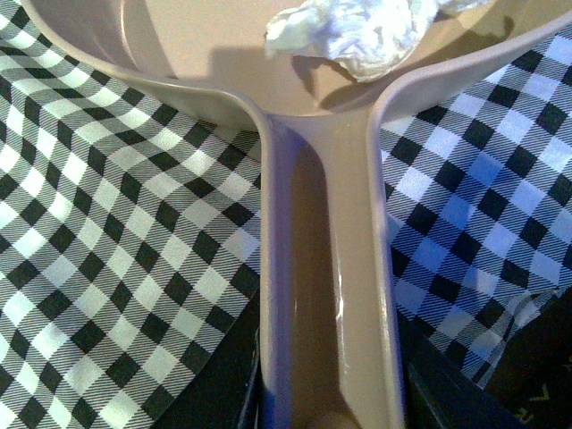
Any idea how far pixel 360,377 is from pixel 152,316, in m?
0.09
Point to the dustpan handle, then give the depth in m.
327,268, 0.09 m
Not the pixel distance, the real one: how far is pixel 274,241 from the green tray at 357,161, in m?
No green tray in this image.
